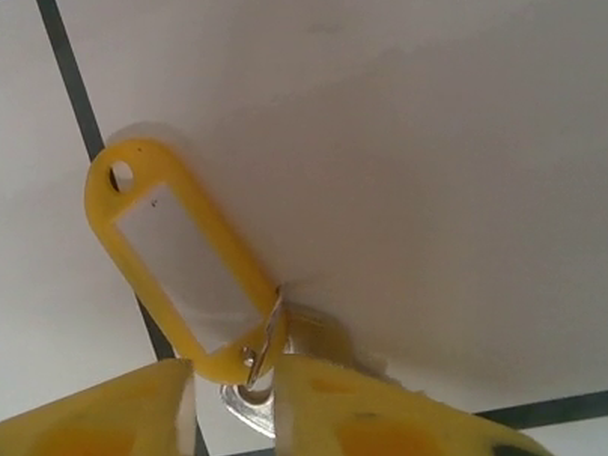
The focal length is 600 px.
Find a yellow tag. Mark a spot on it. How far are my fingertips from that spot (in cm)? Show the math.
Where the fingertips would meet: at (233, 386), depth ≈ 9.3 cm
Yellow tag: at (172, 244), depth ≈ 10.9 cm
Ahead = object depth − fingertip depth = 10.9 − 9.3 = 1.6 cm
Right of the fingertips ≈ -1.1 cm
Down from the fingertips ≈ -2.0 cm
Distance = √(ahead² + right² + down²) = √(1.6² + (-1.1)² + (-2.0)²) = 2.8 cm
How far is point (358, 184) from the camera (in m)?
0.10
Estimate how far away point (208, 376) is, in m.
0.11
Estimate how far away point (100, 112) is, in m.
0.11
